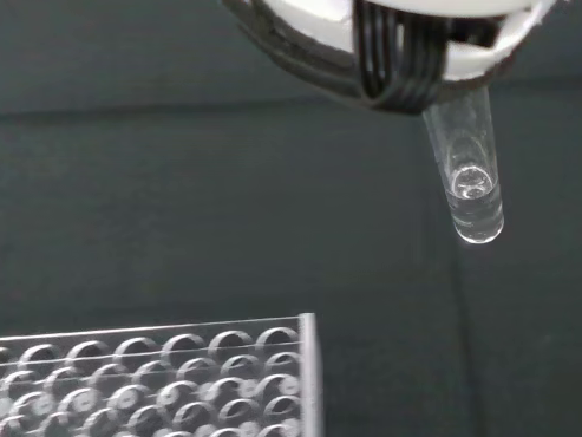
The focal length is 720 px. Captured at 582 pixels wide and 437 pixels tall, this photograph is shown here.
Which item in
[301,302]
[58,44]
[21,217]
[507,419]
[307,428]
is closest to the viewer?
[307,428]

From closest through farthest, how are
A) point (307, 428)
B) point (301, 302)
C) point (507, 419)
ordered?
1. point (307, 428)
2. point (507, 419)
3. point (301, 302)

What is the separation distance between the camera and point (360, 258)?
18.16 inches

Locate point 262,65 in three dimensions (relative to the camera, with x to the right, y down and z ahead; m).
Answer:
(-0.021, -0.116, 0.553)

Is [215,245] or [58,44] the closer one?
[215,245]

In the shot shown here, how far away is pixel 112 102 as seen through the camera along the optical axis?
0.548 m

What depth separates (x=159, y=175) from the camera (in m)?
0.509

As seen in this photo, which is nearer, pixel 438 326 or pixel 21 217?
pixel 438 326

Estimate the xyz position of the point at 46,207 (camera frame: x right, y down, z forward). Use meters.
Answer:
(-0.166, -0.007, 0.504)

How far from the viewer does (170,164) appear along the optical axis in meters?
0.513

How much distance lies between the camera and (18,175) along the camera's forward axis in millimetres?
520

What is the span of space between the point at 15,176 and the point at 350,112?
23.9 centimetres

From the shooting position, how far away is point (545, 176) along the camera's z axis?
479 mm

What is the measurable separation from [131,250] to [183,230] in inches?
1.41

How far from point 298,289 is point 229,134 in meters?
0.135

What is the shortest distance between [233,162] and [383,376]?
0.609 ft

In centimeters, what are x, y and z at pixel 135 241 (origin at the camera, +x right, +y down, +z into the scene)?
(-10.3, 1.5, 48.4)

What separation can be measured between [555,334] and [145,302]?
25.2 centimetres

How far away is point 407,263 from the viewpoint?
17.94 inches

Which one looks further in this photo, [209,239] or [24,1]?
[24,1]

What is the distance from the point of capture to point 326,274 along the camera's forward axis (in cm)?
45.7

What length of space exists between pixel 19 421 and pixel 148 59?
0.925 ft

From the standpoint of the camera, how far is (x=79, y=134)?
53.4 centimetres
